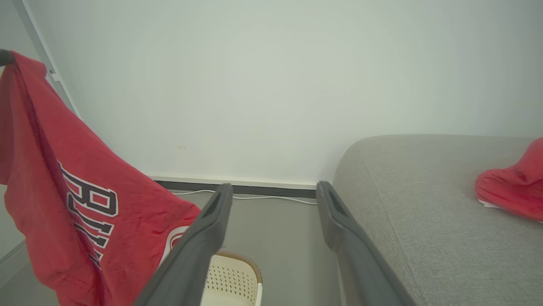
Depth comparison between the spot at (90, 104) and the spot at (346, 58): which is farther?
The spot at (90, 104)
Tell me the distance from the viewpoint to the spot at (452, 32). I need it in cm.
49.5 cm
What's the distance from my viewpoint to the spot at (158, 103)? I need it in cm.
72.2 cm
